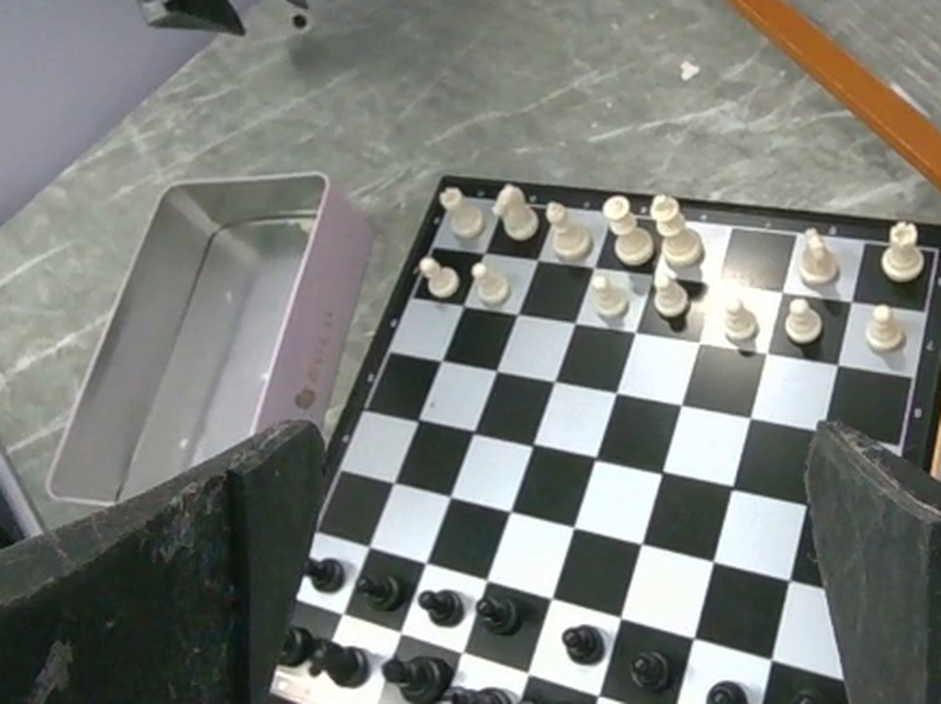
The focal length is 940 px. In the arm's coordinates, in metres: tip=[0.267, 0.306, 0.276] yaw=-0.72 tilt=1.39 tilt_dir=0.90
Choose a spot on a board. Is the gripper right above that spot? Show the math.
Board: pixel (571, 444)
Spot straight below the gripper: (759, 690)
Offset right in the image ≈ -0.076 m
Offset up in the image ≈ 0.109 m
Image right, in the arm's axes = (cos(yaw), sin(yaw)) = (cos(-0.72), sin(-0.72)) = (0.752, -0.659)
Image up, in the arm's axes = (-sin(yaw), cos(yaw)) = (0.659, 0.752)
Move = offset right × image right + offset up × image up = -0.076 × (0.752, -0.659) + 0.109 × (0.659, 0.752) = (0.015, 0.132) m
Target = tip + move = (0.267, 0.306) + (0.015, 0.132) = (0.282, 0.438) m
Length of the move = √(0.015² + 0.132²) = 0.133 m
Lined up (within 0.02 m)? 0.133 ≥ 0.02, so no
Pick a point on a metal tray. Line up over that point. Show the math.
Metal tray: pixel (216, 358)
Spot straight below the gripper: (759, 690)
Offset right in the image ≈ -0.292 m
Offset up in the image ≈ 0.192 m
Image right, in the arm's axes = (cos(yaw), sin(yaw)) = (cos(-0.72), sin(-0.72)) = (0.752, -0.659)
Image up, in the arm's axes = (-sin(yaw), cos(yaw)) = (0.659, 0.752)
Move = offset right × image right + offset up × image up = -0.292 × (0.752, -0.659) + 0.192 × (0.659, 0.752) = (-0.093, 0.337) m
Target = tip + move = (0.267, 0.306) + (-0.093, 0.337) = (0.174, 0.643) m
Length of the move = √((-0.093)² + 0.337²) = 0.350 m
Already lined up (within 0.02 m)? 0.350 ≥ 0.02, so no
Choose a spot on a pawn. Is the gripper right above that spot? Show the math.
Pawn: pixel (881, 326)
Spot straight below the gripper: (759, 690)
Offset right in the image ≈ 0.067 m
Offset up in the image ≈ 0.142 m
Image right, in the arm's axes = (cos(yaw), sin(yaw)) = (cos(-0.72), sin(-0.72)) = (0.752, -0.659)
Image up, in the arm's axes = (-sin(yaw), cos(yaw)) = (0.659, 0.752)
Move = offset right × image right + offset up × image up = 0.067 × (0.752, -0.659) + 0.142 × (0.659, 0.752) = (0.144, 0.063) m
Target = tip + move = (0.267, 0.306) + (0.144, 0.063) = (0.411, 0.369) m
Length of the move = √(0.144² + 0.063²) = 0.157 m
Lined up (within 0.02 m)? 0.157 ≥ 0.02, so no
